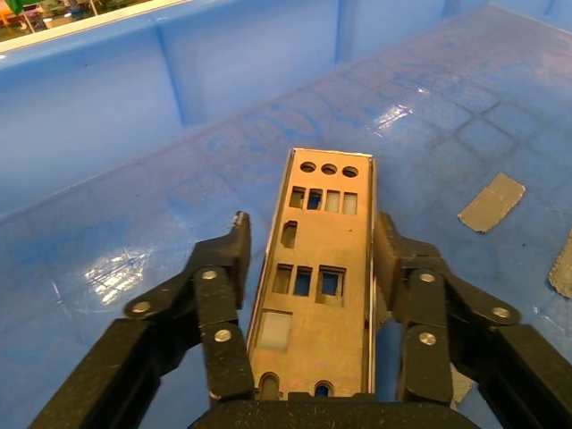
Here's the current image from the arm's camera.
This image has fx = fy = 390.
Compare the depth of the point at x=172, y=392 and the point at x=538, y=237; which is closer to the camera?
The point at x=172, y=392
Compare the depth of the point at x=155, y=31 and the point at x=491, y=349; which is closer to the camera?
The point at x=491, y=349
How much distance separates the camera from the point at x=126, y=298 in millimeters?
173 mm
Does the point at x=370, y=252 sit beyond the 80 mm mark from the camera?
Yep
I want to know how far the point at x=33, y=338 is from the camera. (in millimeters)
162 mm
How far are the point at x=155, y=31 and the point at x=370, y=252 from each other in millimeters?
150 mm
Give me the direct distance from the point at x=126, y=298 to the point at x=538, y=237. (in millimeters)
198 mm
